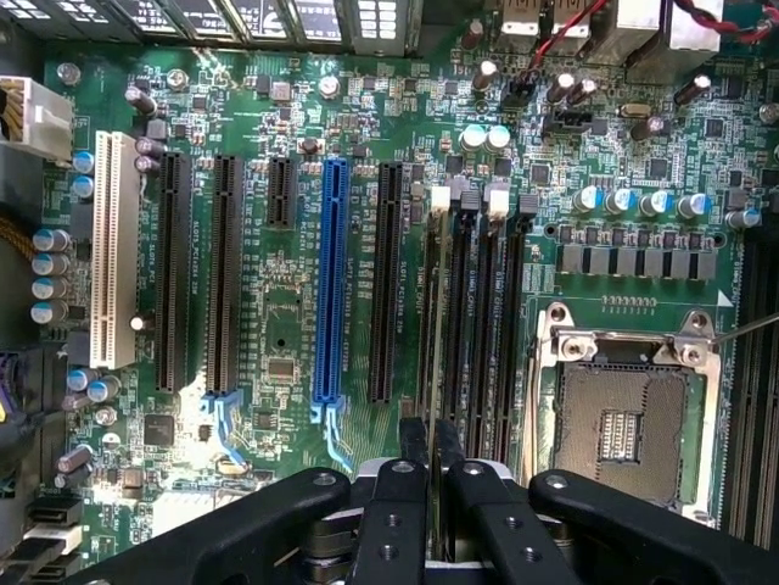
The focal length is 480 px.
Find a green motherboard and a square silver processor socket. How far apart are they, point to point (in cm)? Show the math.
Green motherboard: pixel (281, 317), depth ≈ 18.5 cm
Square silver processor socket: pixel (621, 427), depth ≈ 18.7 cm
Difference in the image plane ≈ 14.0 cm
Depth difference = 18.7 - 18.5 = 0.2 cm
Straight-line distance = sqrt(difference in the image plane^2 + depth difference^2) = sqrt(14.0^2 + 0.2^2) = 14.0 cm
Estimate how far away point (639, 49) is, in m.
0.168
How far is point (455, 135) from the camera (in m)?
0.183
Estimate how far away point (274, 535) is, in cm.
8.9
